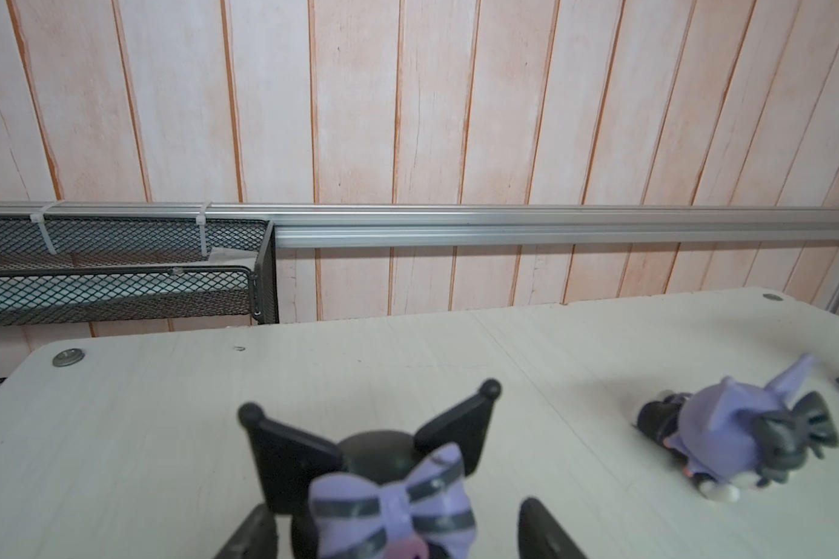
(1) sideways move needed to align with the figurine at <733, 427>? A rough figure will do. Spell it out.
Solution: eleven centimetres to the right
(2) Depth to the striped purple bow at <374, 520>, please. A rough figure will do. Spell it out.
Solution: seven centimetres
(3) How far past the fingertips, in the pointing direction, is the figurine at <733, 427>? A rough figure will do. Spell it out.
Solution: four centimetres
